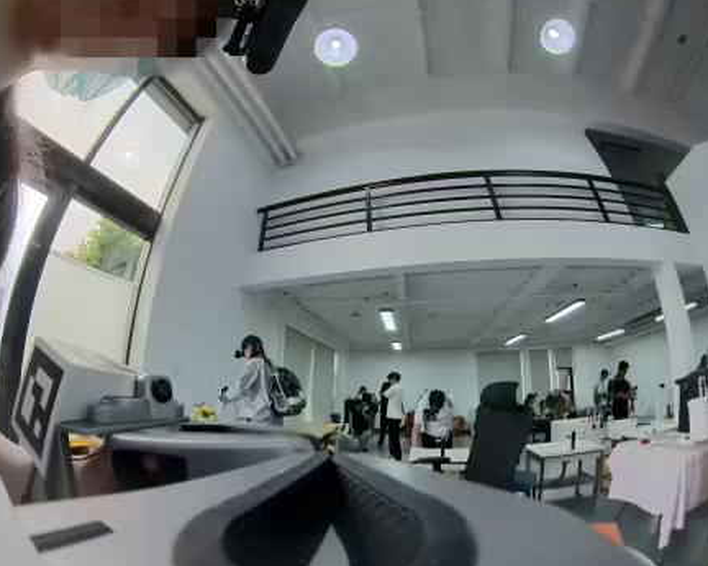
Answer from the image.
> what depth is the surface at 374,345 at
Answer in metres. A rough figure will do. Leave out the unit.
5.49
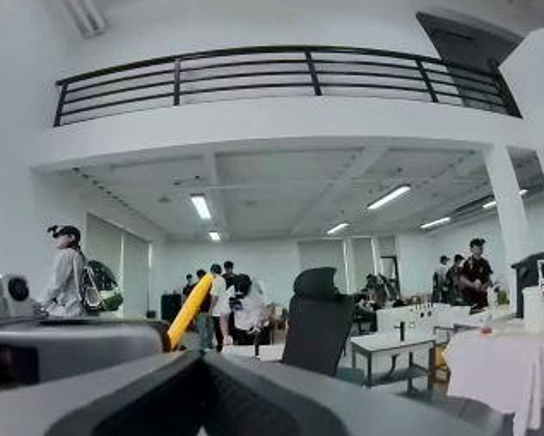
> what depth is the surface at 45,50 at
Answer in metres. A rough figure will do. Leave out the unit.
2.03
